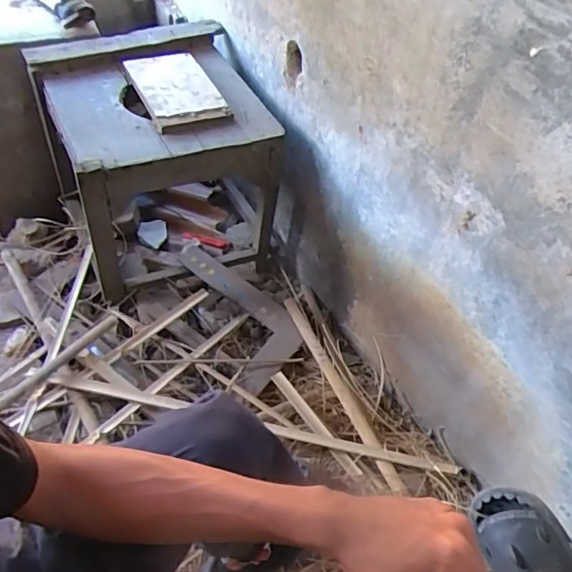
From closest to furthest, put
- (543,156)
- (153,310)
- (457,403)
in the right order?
(543,156) → (457,403) → (153,310)

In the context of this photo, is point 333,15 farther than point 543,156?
Yes

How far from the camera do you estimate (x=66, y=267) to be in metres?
1.241

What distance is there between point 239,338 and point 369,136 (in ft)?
1.800

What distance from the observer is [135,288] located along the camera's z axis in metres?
1.285

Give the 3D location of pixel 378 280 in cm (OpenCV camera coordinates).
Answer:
(18.9, -1.1, 107.3)

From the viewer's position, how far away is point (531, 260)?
0.707m

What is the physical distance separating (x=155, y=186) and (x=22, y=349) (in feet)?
1.563

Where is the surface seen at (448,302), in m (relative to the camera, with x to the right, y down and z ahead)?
(0.275, 0.029, 0.889)

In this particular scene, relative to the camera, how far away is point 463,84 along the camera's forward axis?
0.716 metres

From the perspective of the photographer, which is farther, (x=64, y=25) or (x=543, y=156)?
(x=64, y=25)

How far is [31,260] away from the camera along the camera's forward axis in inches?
50.21

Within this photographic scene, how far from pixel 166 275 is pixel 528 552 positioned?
949 millimetres

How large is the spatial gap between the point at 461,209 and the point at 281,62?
21.62 inches

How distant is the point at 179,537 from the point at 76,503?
0.293 ft

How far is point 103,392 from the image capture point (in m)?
1.036

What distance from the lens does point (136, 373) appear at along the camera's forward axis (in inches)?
44.44

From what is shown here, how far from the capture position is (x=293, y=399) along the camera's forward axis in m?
1.107

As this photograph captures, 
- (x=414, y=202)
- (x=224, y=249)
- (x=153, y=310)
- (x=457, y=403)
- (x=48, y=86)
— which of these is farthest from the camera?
(x=224, y=249)

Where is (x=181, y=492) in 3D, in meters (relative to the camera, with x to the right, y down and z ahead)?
(-0.086, 0.169, 0.430)

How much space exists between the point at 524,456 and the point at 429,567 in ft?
1.821

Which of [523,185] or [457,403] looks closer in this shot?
[523,185]

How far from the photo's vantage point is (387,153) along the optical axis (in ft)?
2.928
